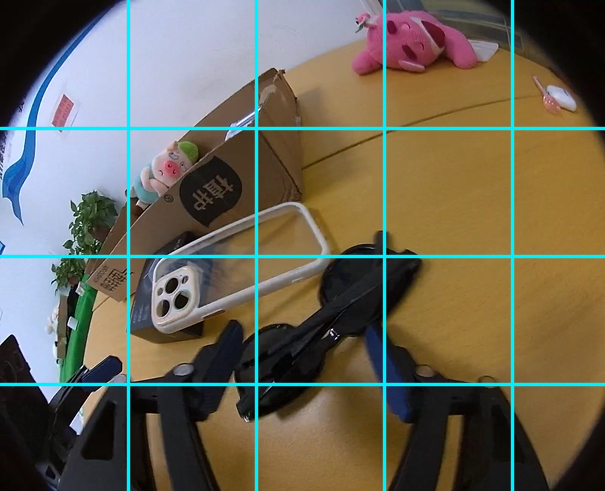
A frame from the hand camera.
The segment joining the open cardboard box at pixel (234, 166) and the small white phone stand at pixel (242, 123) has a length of 30 cm.
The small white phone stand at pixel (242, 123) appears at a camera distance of 39 cm.
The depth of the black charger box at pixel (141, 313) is 19 cm.
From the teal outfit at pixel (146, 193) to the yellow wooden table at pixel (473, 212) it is 58 cm.
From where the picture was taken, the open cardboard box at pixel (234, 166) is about 17 cm away.
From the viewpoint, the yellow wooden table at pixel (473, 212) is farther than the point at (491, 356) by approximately 4 cm.
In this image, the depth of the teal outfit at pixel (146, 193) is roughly 43 cm.
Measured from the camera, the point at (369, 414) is 10 cm away.
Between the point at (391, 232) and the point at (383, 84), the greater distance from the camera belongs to the point at (383, 84).
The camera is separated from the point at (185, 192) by 18 cm.
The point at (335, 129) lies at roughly 25 cm from the camera.
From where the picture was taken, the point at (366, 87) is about 28 cm away.
